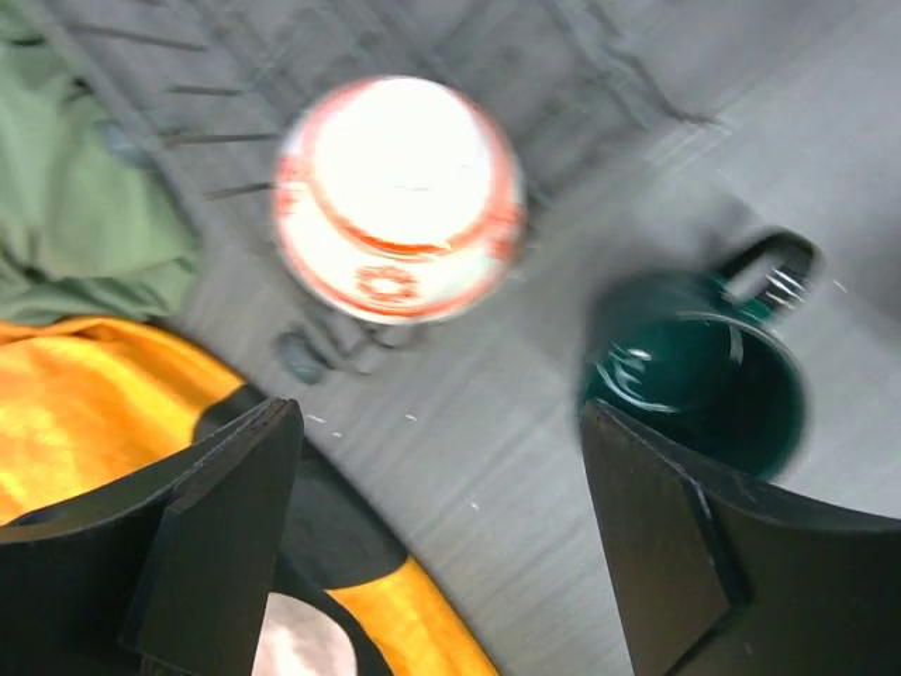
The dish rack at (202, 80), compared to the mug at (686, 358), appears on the left side in the image.
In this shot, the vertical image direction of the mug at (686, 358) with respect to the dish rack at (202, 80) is down.
